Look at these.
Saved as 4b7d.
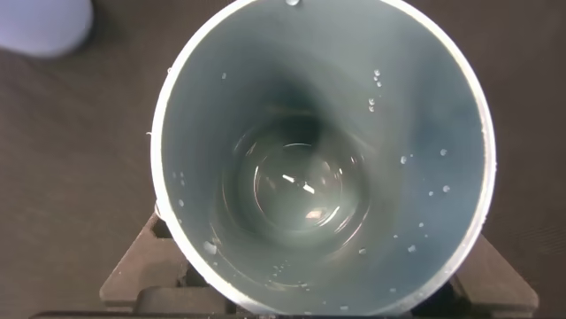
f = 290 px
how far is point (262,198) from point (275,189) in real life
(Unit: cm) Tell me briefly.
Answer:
0.9 centimeters or so.
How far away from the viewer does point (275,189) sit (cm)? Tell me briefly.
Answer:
About 15.1 centimeters from the camera.
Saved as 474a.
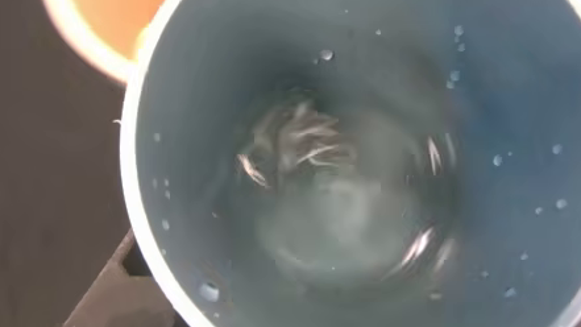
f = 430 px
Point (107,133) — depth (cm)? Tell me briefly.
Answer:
I'd estimate 23.3 centimeters.
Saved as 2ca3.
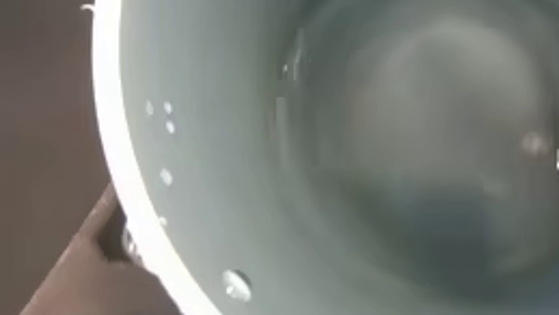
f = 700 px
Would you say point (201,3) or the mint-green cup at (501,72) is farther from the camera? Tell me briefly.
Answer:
The mint-green cup at (501,72) is more distant.
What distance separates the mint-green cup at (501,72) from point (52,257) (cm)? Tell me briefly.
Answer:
Roughly 22.9 centimeters in a straight line.
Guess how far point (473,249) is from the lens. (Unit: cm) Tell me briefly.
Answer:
The depth is 15.2 centimeters.
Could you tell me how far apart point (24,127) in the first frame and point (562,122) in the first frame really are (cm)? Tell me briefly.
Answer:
~30.9 centimeters
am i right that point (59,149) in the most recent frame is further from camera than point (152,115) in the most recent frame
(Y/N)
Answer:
Y
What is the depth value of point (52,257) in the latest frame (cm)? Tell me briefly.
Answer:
32.1 centimeters from the camera.
